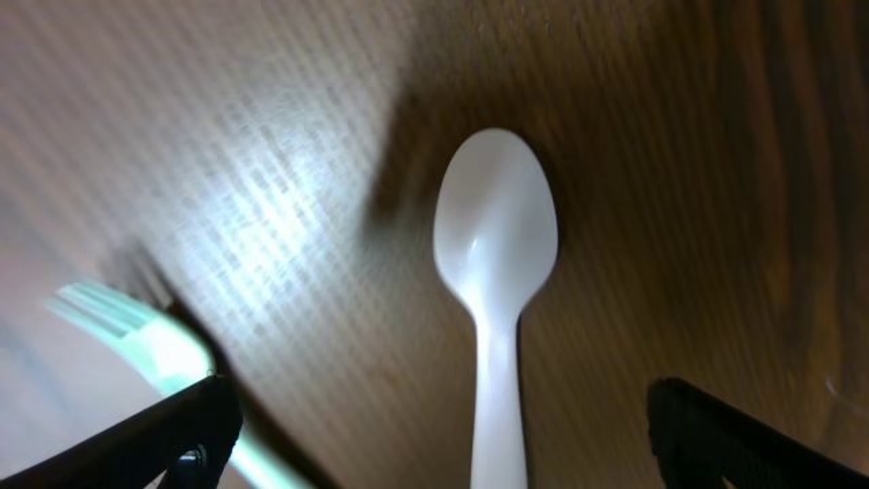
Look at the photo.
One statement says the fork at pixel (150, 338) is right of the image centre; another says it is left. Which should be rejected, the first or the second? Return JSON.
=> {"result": "the first"}
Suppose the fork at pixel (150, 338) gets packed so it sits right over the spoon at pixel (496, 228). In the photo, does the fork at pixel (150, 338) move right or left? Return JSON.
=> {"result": "right"}
